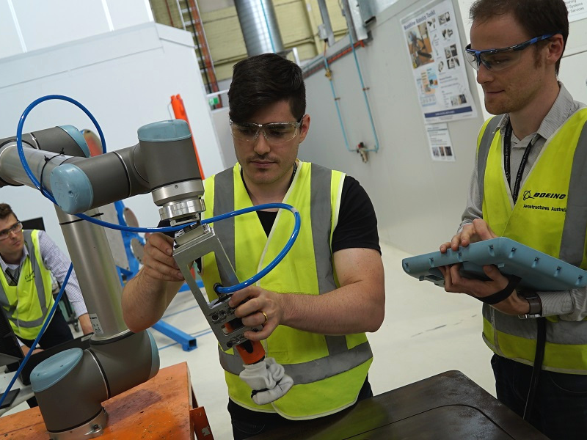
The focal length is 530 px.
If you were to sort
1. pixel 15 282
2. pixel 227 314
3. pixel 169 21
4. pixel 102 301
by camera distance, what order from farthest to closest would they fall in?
pixel 169 21 > pixel 15 282 > pixel 102 301 > pixel 227 314

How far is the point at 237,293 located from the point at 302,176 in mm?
423

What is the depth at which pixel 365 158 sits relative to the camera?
4.95 m

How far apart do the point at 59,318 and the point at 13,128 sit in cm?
271

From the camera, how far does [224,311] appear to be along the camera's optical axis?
0.89 meters

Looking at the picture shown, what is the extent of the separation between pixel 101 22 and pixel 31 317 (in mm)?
3323

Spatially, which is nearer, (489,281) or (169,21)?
(489,281)

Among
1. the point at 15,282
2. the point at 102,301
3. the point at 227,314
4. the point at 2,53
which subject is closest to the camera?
the point at 227,314

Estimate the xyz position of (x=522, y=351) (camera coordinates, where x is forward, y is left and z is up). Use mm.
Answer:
(1235, -527, -303)

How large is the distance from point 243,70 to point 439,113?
8.10 feet

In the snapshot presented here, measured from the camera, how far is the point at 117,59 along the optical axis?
5122 millimetres

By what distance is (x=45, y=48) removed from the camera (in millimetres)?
5036

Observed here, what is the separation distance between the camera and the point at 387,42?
12.3 ft

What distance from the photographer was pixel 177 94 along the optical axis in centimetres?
509

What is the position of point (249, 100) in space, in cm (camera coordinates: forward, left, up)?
(109, 9, 25)

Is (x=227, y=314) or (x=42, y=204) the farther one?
(x=42, y=204)

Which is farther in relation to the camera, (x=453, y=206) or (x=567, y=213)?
(x=453, y=206)

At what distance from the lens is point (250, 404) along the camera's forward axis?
119 centimetres

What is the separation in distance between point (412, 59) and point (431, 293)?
1604mm

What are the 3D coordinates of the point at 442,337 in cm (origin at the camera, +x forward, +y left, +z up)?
(309, -86, -68)

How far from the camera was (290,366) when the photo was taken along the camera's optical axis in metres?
1.16

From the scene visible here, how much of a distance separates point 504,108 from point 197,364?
9.69ft

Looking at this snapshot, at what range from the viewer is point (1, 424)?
1544mm
